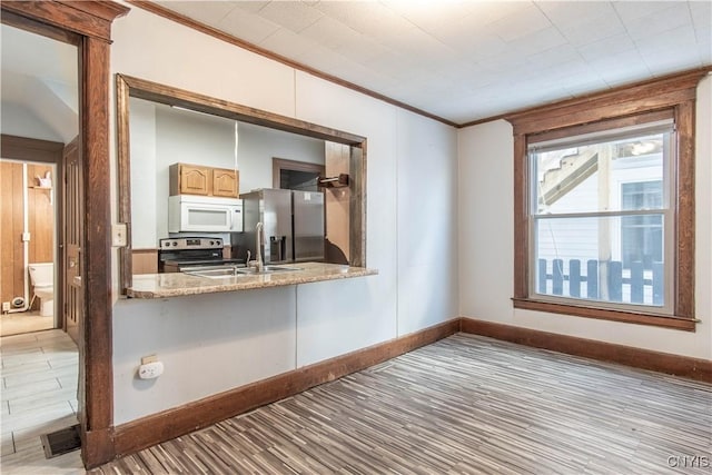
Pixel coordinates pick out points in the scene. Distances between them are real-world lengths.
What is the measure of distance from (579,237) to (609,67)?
1600 mm

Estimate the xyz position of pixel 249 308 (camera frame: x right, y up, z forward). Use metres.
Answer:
(-0.74, -0.49, 2.60)

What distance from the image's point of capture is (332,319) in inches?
123

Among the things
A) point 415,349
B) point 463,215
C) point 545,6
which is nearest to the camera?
point 545,6

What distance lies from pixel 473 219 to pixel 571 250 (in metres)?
1.08

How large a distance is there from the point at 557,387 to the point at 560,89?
8.46 feet

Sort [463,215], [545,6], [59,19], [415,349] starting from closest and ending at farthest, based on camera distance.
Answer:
[59,19] → [545,6] → [415,349] → [463,215]

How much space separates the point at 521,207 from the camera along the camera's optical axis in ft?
13.3

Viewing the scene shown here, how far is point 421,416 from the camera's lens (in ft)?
8.07

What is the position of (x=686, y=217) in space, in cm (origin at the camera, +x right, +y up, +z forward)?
(274, 17, 311)

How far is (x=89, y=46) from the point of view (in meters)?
1.90

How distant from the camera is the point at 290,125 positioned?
2.80m

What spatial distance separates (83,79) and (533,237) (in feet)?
13.2

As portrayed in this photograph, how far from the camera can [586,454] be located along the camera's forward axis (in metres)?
2.02

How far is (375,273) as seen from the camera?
295 cm

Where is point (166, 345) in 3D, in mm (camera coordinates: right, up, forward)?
(-1114, -634, 2205)

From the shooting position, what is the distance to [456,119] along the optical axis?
14.2 ft

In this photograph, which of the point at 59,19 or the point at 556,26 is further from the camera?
the point at 556,26

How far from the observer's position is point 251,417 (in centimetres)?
244

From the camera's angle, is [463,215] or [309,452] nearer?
[309,452]

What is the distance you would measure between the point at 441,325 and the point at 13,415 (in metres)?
3.68

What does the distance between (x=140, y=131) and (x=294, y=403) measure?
7.72 ft

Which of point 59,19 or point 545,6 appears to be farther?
point 545,6
